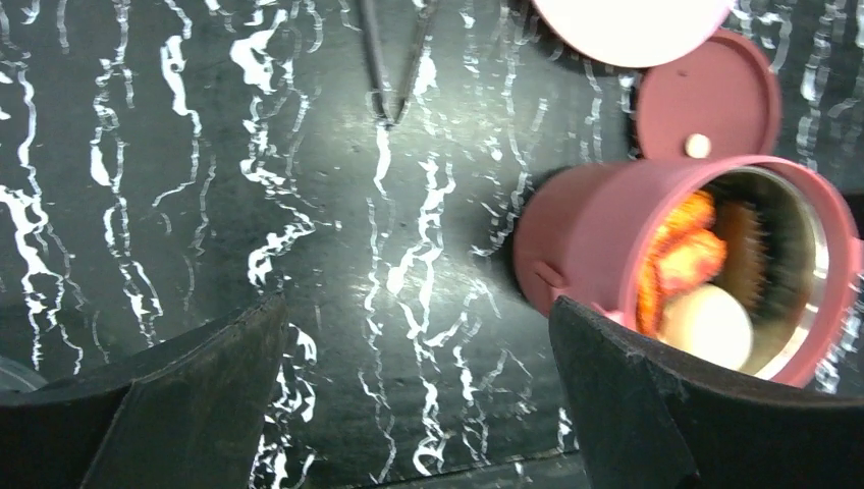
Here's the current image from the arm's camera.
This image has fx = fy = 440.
Turn this picture through a half turn: is the flat maroon disc lid near (x=708, y=107) then on the left or right of it? Answer: Left
Which half of the photo, left or right, would you crop off to keep the flat maroon disc lid near (x=708, y=107)? Answer: Left
